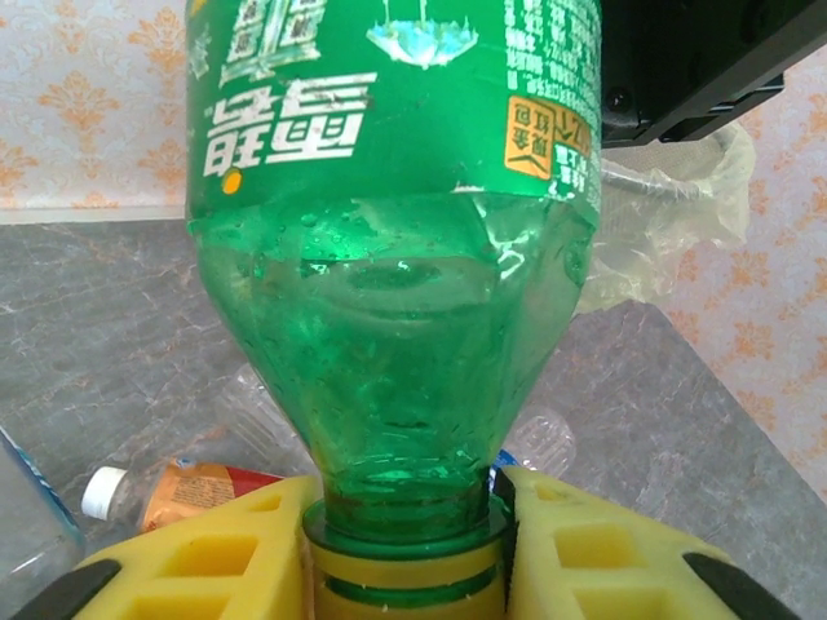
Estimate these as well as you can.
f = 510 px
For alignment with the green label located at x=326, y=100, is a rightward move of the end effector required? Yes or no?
no
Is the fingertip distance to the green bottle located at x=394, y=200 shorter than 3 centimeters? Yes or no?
no
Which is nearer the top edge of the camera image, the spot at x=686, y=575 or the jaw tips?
the jaw tips
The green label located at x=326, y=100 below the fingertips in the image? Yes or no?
no
